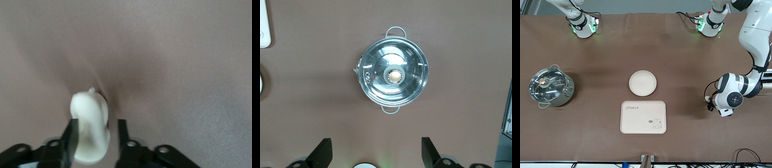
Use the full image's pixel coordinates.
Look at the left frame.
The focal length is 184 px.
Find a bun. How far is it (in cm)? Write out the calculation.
Location: (90, 127)
Opposite edges: (87, 91), (93, 164)
Size in pixels = √((93 − 87)² + (164 − 91)²) = 73 px
Real size ≈ 6.3 cm
Depth = focal length × real size / size in pixels = 184 × 6.3 / 73 = 15.9 cm
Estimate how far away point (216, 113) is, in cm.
16.5
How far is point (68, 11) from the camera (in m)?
0.180
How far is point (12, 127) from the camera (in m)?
0.225
